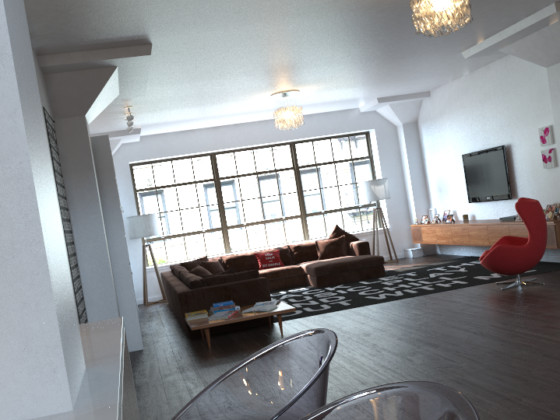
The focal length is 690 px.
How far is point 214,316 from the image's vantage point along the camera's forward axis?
23.5 feet

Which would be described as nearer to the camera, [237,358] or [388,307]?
[237,358]

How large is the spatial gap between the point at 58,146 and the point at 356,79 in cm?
479

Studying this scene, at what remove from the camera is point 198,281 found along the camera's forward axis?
8002mm

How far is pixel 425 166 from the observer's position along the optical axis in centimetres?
1321

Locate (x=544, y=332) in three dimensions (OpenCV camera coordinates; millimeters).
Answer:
(2136, 993, 5586)

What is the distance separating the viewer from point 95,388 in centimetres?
210

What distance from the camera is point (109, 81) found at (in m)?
6.80

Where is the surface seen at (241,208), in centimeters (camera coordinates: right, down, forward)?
(-73, -2, 1317)

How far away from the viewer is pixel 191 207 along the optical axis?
13.0 metres

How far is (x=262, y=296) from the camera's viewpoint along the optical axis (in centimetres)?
798

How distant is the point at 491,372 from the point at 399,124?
9.13m

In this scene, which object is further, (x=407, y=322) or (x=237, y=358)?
(x=407, y=322)

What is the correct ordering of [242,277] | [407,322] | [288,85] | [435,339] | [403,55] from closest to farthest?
[435,339]
[407,322]
[242,277]
[403,55]
[288,85]

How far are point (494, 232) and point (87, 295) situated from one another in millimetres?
6098

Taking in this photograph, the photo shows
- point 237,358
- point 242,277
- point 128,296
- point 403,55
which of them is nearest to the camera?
point 237,358

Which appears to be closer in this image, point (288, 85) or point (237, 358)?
point (237, 358)

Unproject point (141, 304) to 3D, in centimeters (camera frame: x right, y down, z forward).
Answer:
(-249, 170, 1228)

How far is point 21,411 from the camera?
6.02 ft

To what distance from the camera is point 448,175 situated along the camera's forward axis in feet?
40.6

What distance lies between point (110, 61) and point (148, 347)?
10.5 ft

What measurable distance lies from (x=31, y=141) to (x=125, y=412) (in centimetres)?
91

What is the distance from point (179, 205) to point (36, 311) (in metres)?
11.1
